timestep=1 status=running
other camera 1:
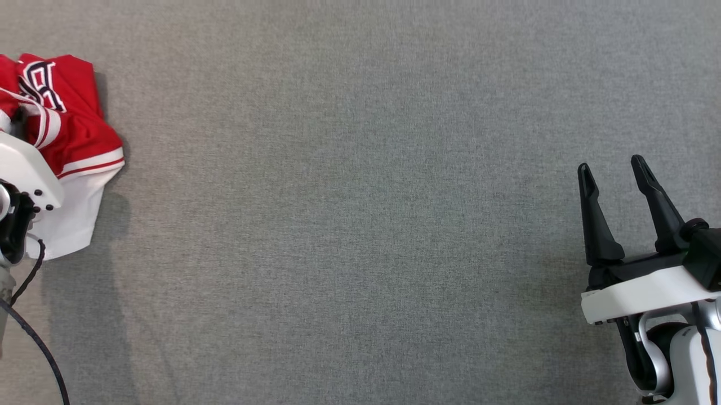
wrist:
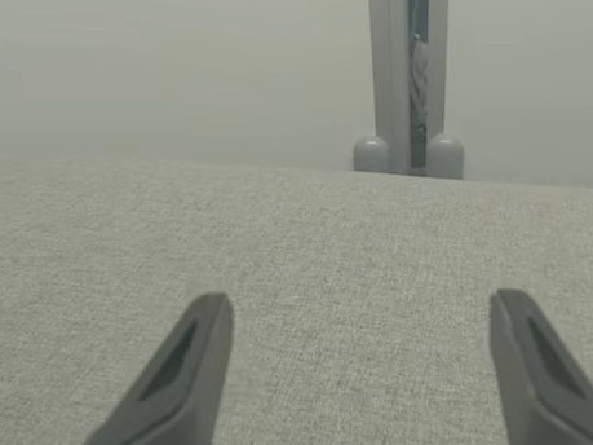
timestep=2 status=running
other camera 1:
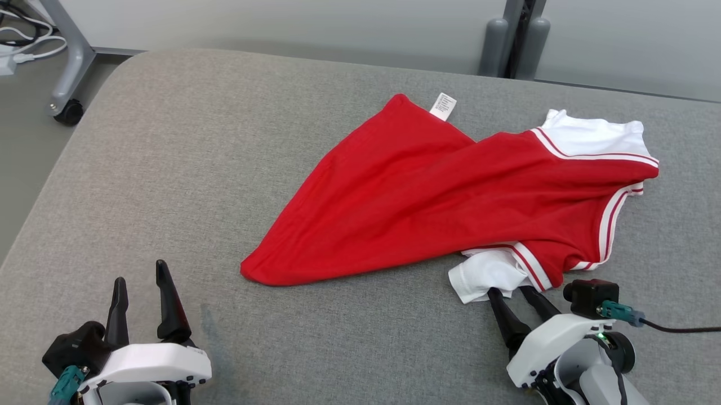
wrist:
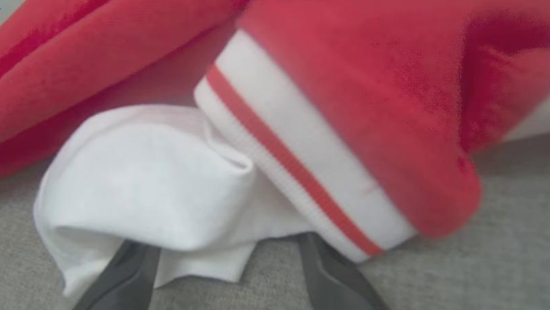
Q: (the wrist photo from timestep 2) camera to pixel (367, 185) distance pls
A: Around 7.1 cm.
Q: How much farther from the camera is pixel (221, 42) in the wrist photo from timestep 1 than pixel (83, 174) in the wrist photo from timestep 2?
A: 57.4 cm.
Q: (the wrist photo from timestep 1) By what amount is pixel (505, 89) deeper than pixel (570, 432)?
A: Around 53.6 cm.
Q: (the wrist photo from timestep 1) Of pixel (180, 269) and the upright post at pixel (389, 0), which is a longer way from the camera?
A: The upright post at pixel (389, 0).
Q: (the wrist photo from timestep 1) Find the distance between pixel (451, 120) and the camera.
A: Around 64.6 cm.
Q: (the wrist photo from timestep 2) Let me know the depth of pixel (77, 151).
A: Around 8.3 cm.
